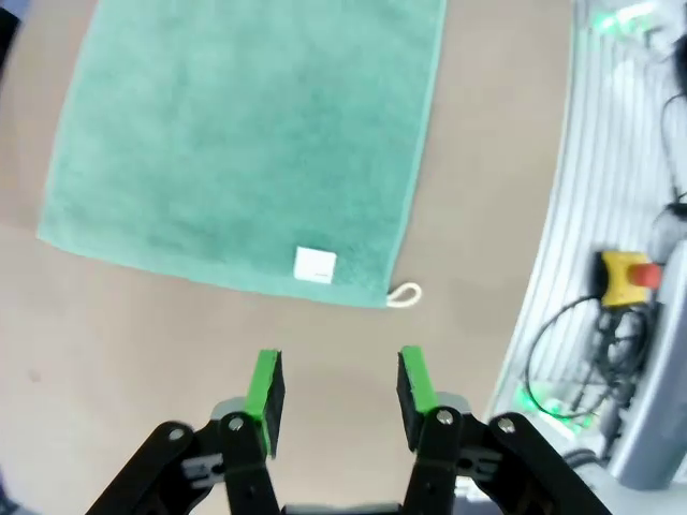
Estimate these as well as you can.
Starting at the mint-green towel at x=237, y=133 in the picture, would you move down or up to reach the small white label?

down

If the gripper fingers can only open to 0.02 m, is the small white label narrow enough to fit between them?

no

